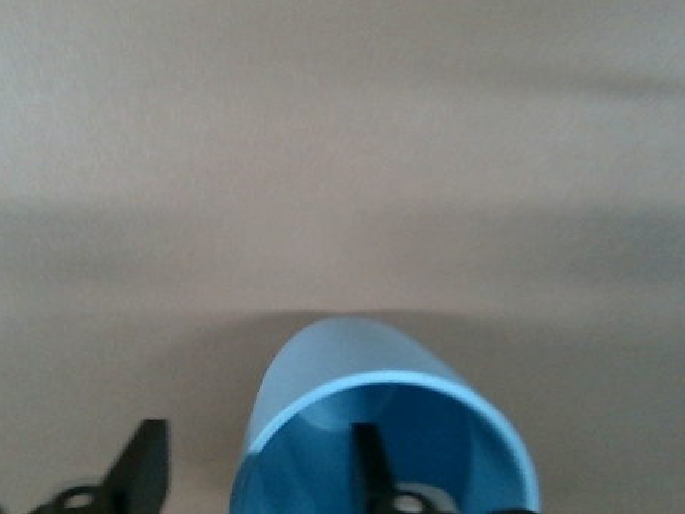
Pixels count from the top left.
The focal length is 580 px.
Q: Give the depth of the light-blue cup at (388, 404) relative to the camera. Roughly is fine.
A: 24 centimeters
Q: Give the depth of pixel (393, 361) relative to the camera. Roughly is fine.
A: 16 centimeters
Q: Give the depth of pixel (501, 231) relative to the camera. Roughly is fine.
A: 24 centimeters
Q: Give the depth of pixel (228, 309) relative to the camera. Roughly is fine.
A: 23 centimeters
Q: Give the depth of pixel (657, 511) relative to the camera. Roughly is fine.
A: 27 centimeters
